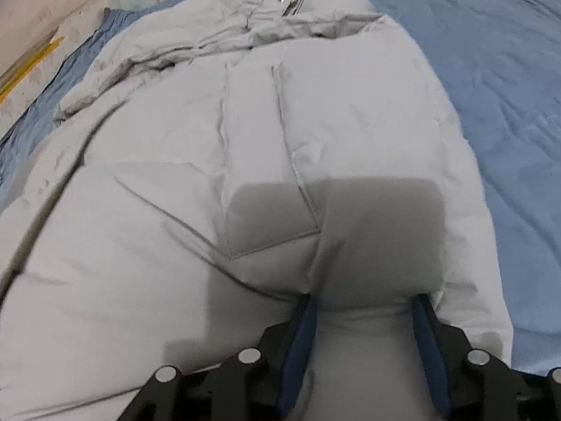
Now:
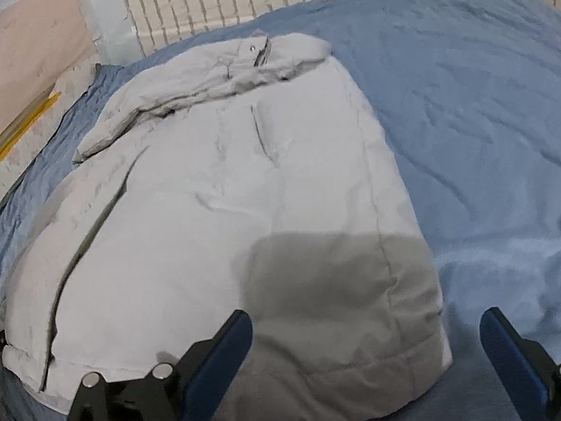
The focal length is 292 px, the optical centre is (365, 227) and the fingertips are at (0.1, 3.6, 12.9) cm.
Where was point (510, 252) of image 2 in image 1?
out of view
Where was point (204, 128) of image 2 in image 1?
[204, 87]
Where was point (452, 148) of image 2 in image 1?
[539, 177]
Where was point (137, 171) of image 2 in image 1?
[101, 138]
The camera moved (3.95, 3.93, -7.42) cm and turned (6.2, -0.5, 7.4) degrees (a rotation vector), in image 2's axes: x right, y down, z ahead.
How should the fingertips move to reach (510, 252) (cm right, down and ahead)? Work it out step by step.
Match in image 1: out of view, so can't triangulate
Depth by eye ≈ 16.7 cm
Right of the camera ≈ 9.1 cm
Down from the camera ≈ 1.6 cm
From the fingertips = (right, down, depth) - fingertips = (9.1, 1.6, 16.7) - (0.1, 3.6, 12.9) = (9.0, -2.0, 3.8) cm
Between the fingers? no
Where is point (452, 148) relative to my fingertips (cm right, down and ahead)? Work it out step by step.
Match in image 1: (539, 177)
Lens distortion: too large to triangulate
Depth by eye ≈ 24.6 cm
Right of the camera ≈ 7.8 cm
Down from the camera ≈ -7.1 cm
From the fingertips = (right, down, depth) - fingertips = (7.8, -7.1, 24.6) - (0.1, 3.6, 12.9) = (7.7, -10.7, 11.7) cm
Between the fingers? no
